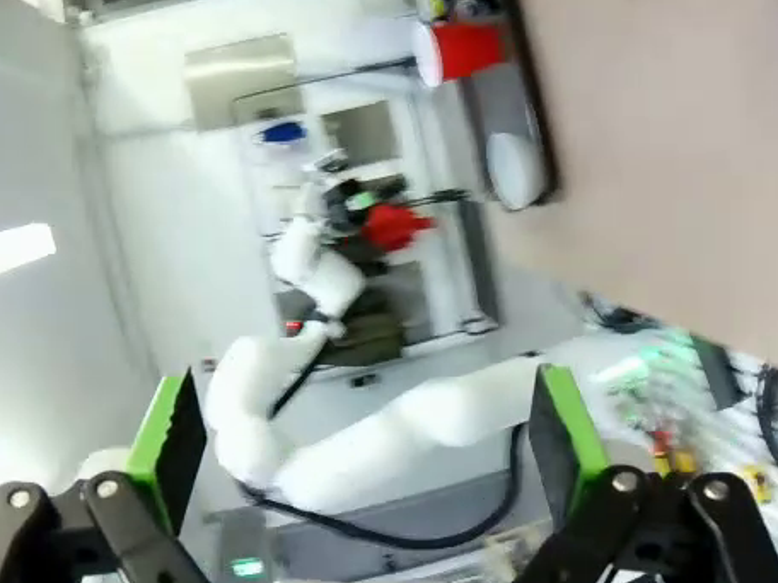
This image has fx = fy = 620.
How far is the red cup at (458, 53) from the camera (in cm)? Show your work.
Actual span ≈ 8.1 cm
Edge pixels: (458, 23), (458, 77)
Span in the image = 77 - 23 = 54 px
Depth = focal length · actual span / span in the image = 620 · 8.1 / 54 = 93.0 cm
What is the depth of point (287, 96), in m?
4.136
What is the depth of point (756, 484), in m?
0.666
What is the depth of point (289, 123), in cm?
414.5
